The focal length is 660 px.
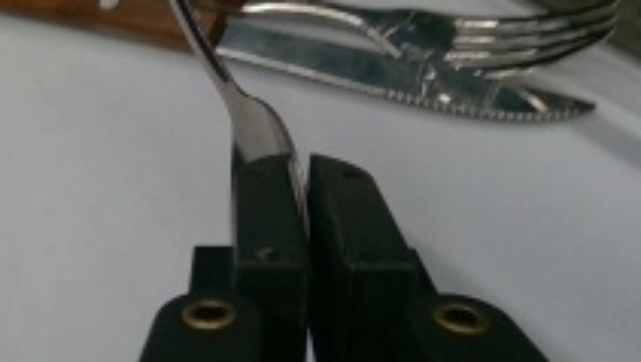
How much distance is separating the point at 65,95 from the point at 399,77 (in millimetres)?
100

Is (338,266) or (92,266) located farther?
(92,266)

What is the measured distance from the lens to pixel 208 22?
195 millimetres

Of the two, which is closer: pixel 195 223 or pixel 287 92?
pixel 195 223

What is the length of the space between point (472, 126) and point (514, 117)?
11 millimetres

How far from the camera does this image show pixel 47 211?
6.82 inches

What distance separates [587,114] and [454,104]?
0.119ft

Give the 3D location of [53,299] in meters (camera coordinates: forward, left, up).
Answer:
(0.161, 0.068, -0.030)

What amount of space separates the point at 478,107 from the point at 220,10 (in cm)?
8.1

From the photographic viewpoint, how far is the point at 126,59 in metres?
0.199

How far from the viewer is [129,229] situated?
0.562 ft

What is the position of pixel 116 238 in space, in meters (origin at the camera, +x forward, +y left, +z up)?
(0.170, 0.054, -0.015)

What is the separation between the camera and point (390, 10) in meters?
0.205

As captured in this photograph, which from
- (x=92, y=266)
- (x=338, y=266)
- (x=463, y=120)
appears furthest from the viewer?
(x=463, y=120)

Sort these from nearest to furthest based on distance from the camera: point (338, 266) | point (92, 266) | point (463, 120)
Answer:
1. point (338, 266)
2. point (92, 266)
3. point (463, 120)

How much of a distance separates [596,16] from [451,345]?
0.507 ft

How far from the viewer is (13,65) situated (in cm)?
19.9

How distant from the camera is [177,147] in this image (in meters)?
0.184

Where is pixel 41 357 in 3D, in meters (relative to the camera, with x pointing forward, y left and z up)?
(0.154, 0.068, -0.043)

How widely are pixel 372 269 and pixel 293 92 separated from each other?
0.125 m

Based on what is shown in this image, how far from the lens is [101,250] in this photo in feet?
0.551

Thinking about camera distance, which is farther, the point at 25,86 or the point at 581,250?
the point at 25,86

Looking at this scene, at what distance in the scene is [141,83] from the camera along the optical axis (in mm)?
195
